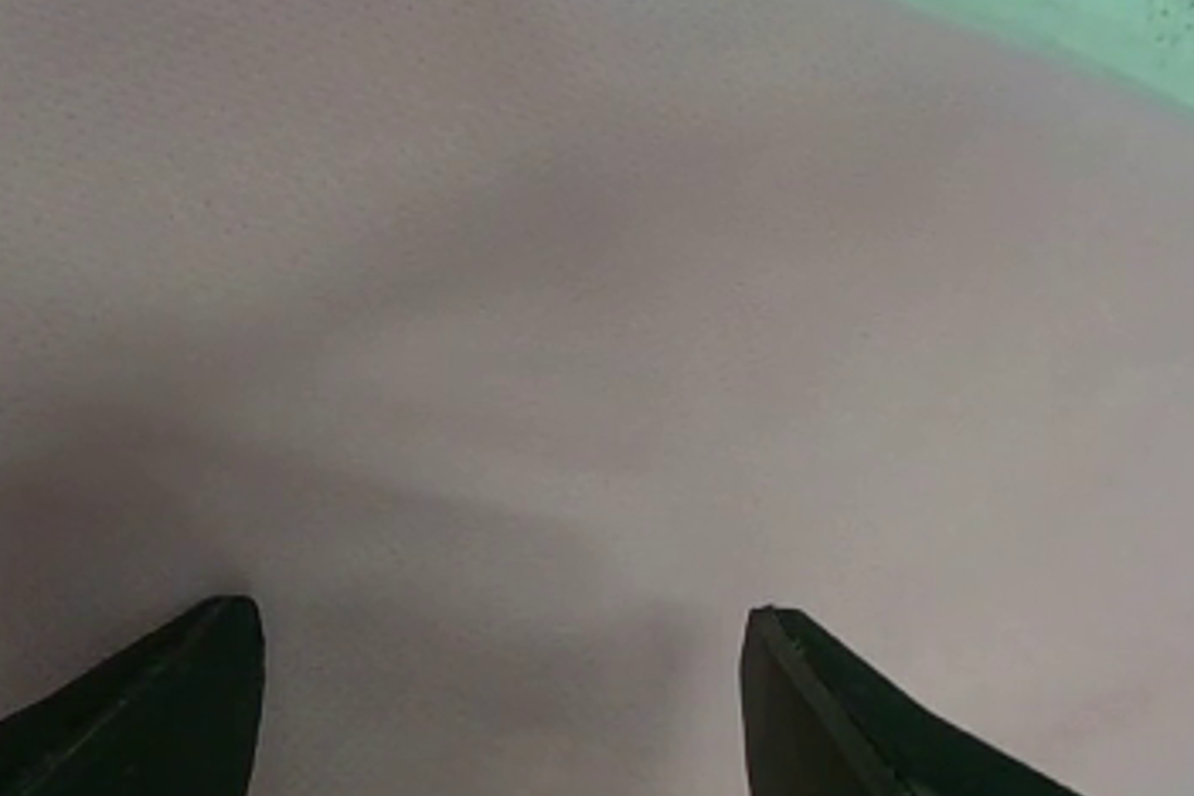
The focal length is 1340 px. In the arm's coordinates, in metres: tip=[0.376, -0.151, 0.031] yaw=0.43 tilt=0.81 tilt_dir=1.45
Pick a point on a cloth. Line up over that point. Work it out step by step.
Cloth: at (83, 171)
Spot straight below the gripper: (453, 606)
Offset right in the image ≈ -0.040 m
Offset up in the image ≈ 0.050 m
Image right, in the arm's axes = (cos(yaw), sin(yaw)) = (cos(0.43), sin(0.43)) = (0.909, 0.417)
Image up, in the arm's axes = (-sin(yaw), cos(yaw)) = (-0.417, 0.909)
Move = offset right × image right + offset up × image up = -0.040 × (0.909, 0.417) + 0.050 × (-0.417, 0.909) = (-0.057, 0.029) m
Target = tip + move = (0.376, -0.151) + (-0.057, 0.029) = (0.319, -0.122) m
Length of the move = √((-0.057)² + 0.029²) = 0.064 m
Lined up before moving (within 0.02 m)? 0.064 ≥ 0.02, so no
